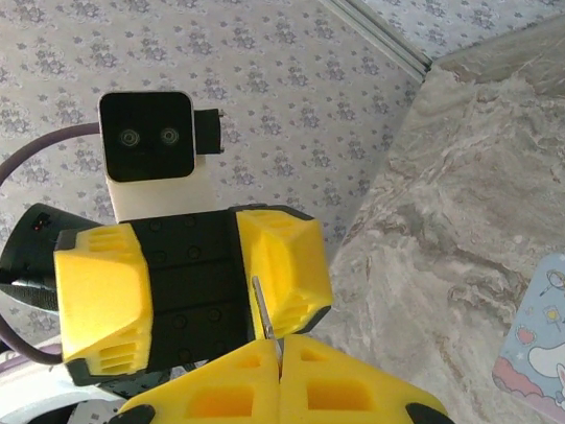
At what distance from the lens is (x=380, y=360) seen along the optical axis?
0.581m

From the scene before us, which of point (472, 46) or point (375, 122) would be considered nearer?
point (472, 46)

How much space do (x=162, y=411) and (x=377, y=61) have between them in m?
0.903

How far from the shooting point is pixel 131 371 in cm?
15.6

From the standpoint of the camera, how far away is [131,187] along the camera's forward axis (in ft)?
0.556

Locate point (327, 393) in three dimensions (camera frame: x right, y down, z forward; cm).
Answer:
(0.8, 3.2, 7.3)

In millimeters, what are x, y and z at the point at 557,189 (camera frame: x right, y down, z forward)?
(318, -26, 472)

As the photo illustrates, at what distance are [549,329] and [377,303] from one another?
0.318 meters

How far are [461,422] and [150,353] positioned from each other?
1.338ft

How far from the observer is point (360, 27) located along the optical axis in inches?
32.88

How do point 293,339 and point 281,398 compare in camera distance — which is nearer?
point 281,398

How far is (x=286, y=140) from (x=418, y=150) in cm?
25.1

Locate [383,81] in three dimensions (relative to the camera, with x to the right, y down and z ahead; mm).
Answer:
(218, -280, 873)

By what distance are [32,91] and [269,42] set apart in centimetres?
42.8

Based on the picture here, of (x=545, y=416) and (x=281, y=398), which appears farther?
(x=545, y=416)

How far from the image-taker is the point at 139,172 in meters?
0.170

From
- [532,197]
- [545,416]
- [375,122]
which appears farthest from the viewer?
[375,122]

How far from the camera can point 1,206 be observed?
2.164 feet

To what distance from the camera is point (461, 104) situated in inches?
27.49

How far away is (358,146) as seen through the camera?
86.7 cm

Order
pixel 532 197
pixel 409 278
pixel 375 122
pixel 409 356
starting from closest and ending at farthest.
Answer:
pixel 532 197, pixel 409 356, pixel 409 278, pixel 375 122

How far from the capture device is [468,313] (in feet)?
1.627

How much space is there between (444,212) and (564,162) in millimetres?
170
